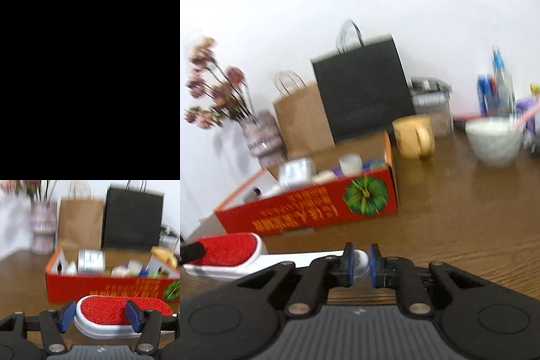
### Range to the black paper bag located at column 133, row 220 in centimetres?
61.6

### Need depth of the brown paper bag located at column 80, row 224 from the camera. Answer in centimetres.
67.2

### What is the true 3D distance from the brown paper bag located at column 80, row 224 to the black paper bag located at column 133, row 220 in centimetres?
23.8

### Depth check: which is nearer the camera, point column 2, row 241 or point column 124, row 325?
point column 124, row 325

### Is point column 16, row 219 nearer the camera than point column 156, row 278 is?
No.

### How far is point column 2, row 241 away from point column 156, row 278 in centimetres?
82.5

